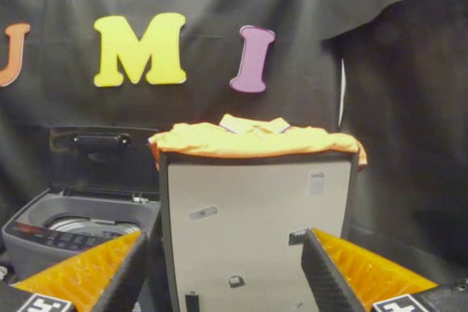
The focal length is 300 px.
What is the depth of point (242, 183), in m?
0.535
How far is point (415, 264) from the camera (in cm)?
68.5
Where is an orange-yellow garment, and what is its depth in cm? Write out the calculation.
Location: (270, 139)
Edge pixels: (156, 135), (361, 145)
Span in pixels = √((361 − 156)² + (145 − 135)²) = 205 px
Real span ≈ 38.8 cm
Distance = focal length × real span ÷ span in pixels = 300 × 38.8 ÷ 205 = 56.8 cm
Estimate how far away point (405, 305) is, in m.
0.064
